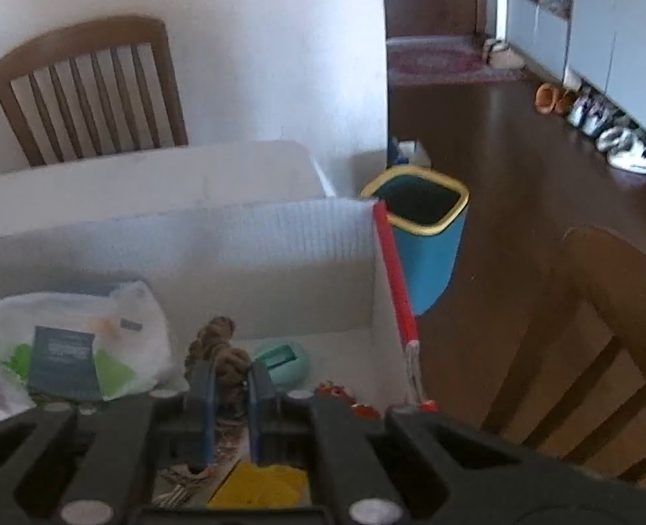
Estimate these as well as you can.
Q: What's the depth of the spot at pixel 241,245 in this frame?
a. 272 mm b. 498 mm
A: a
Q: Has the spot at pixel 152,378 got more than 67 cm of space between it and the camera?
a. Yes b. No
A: b
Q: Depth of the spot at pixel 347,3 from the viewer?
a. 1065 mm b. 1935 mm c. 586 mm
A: a
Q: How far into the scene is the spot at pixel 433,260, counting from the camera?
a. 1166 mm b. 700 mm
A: a
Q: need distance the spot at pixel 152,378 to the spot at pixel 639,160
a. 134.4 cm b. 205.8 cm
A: b
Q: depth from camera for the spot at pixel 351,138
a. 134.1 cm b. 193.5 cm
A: a
